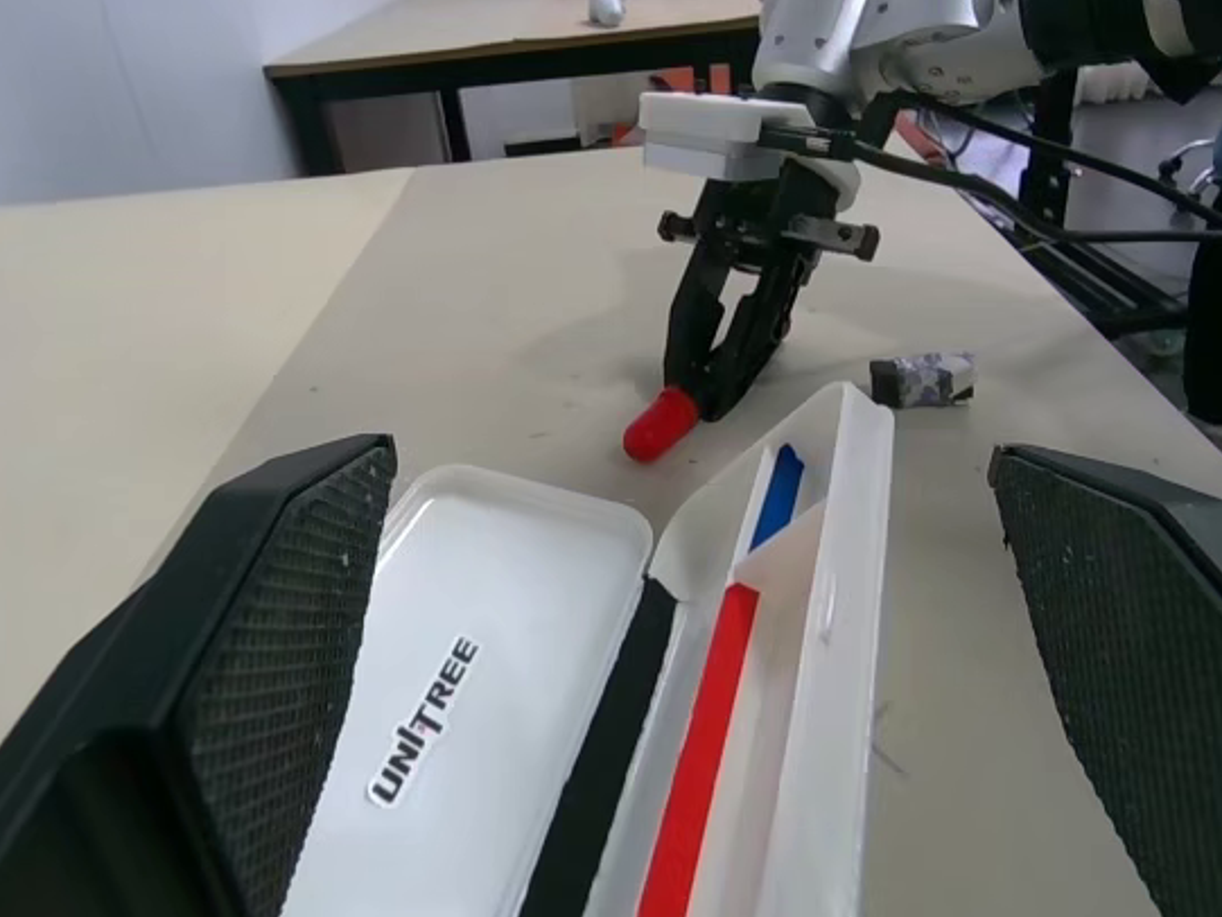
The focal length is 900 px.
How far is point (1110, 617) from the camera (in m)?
0.078
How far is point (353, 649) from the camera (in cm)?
8.8
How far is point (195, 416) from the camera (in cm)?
40.4
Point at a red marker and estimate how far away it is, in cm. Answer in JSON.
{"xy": [671, 416], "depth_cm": 35.3}
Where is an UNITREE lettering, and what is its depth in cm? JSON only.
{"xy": [425, 726], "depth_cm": 23.7}
